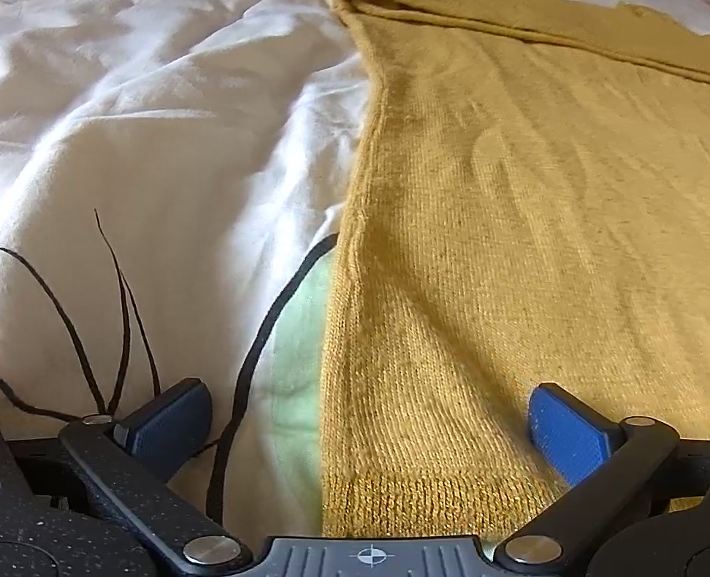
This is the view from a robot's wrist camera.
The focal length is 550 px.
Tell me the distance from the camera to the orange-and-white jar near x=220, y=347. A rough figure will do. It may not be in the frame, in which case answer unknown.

unknown

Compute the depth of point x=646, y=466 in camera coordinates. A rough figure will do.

8cm.

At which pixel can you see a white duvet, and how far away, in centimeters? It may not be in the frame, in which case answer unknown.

x=84, y=107, 17cm

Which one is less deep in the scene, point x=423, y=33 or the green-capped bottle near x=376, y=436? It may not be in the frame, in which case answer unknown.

unknown

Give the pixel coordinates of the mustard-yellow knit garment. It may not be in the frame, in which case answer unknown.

x=582, y=215

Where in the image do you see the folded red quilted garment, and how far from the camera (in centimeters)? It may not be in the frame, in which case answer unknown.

unknown

